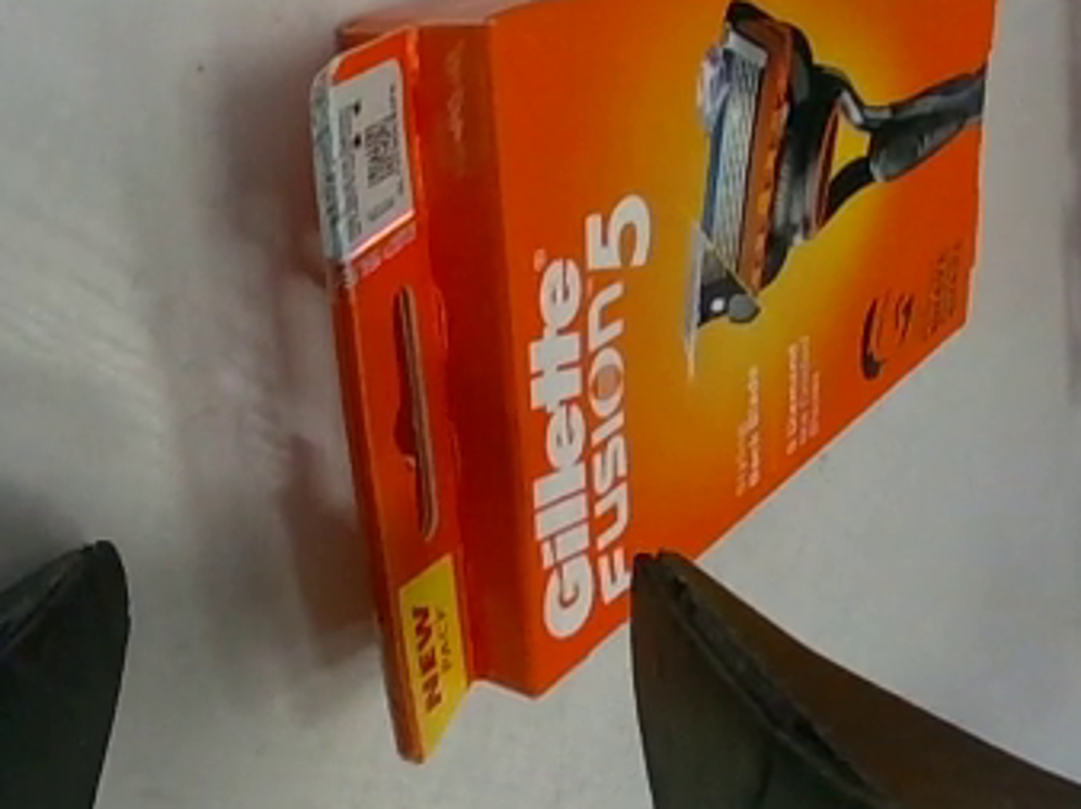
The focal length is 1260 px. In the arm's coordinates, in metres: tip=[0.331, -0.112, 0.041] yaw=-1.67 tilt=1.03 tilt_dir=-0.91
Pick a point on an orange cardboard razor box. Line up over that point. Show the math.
Orange cardboard razor box: at (654, 196)
Spot straight below the gripper: (224, 520)
Gap right in the picture: about 0.061 m
Gap up in the picture: about 0.041 m
Picture right, in the arm's axes = (cos(yaw), sin(yaw)) = (cos(-1.67), sin(-1.67)) = (-0.099, -0.995)
Picture up, in the arm's axes = (-sin(yaw), cos(yaw)) = (0.995, -0.099)
Move = gap right * picture right + gap up * picture up = 0.061 * (-0.099, -0.995) + 0.041 * (0.995, -0.099) = (0.035, -0.065) m
New position = tip + move = (0.331, -0.112) + (0.035, -0.065) = (0.366, -0.177) m
Length of the move = sqrt(0.035^2 + (-0.065)^2) = 0.074 m
Already lined up (within 0.02 m)? 0.074 >= 0.02, so no
